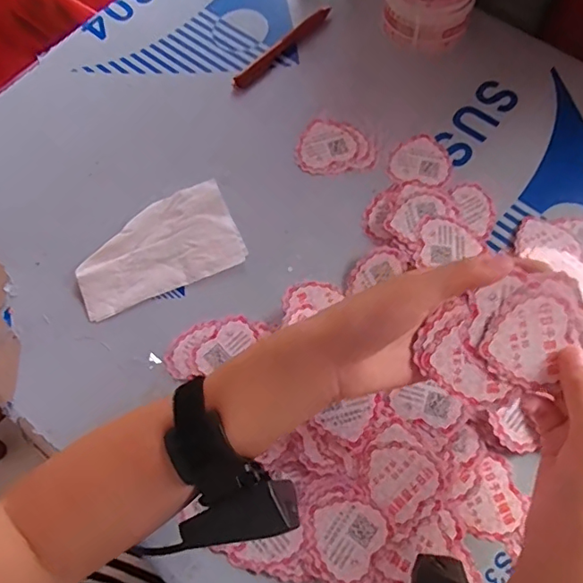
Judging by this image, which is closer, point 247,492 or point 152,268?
point 247,492

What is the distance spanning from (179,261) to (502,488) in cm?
31.2

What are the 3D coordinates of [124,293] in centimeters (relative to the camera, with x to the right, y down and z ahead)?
(-14.3, 0.2, 44.3)

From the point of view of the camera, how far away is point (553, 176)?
1.536 ft

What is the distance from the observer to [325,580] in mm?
357

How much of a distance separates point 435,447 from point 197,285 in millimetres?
230

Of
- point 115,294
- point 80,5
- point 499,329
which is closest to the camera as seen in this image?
point 499,329

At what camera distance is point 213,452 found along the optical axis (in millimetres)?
299

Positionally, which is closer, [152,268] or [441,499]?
[441,499]

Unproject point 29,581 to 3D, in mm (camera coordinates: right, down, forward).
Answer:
(-144, 160, 284)

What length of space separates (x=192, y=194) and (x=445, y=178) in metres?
0.230

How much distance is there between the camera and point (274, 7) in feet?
1.895

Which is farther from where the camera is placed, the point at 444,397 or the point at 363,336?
the point at 444,397

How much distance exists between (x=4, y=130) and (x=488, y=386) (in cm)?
51.9

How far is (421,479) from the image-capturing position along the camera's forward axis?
37.3cm

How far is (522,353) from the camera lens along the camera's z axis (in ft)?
1.024

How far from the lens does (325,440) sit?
0.380m

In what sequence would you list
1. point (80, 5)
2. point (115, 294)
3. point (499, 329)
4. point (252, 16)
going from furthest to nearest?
point (80, 5)
point (252, 16)
point (115, 294)
point (499, 329)

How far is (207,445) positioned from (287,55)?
16.35 inches

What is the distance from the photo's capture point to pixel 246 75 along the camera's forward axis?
0.525 meters

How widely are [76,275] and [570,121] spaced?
477 millimetres

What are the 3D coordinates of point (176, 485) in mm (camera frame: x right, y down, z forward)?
(-68, 114, 305)

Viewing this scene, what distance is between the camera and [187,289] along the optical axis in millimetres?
441
